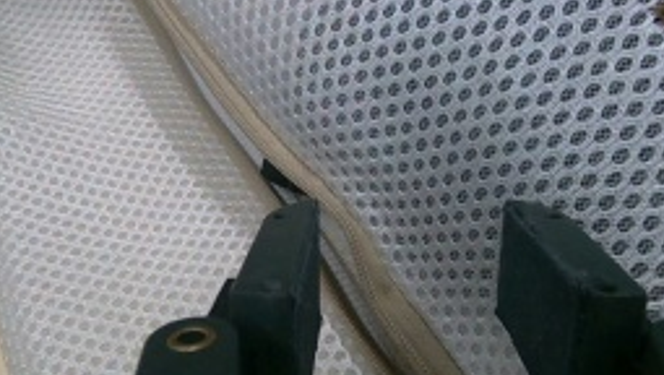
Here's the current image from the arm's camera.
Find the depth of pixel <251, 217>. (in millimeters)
156
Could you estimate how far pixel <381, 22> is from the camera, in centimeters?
11.9
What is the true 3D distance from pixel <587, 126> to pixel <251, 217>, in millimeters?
91
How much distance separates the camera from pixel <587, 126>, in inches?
3.8
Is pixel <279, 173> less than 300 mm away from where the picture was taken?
Yes
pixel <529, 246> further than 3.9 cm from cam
Yes
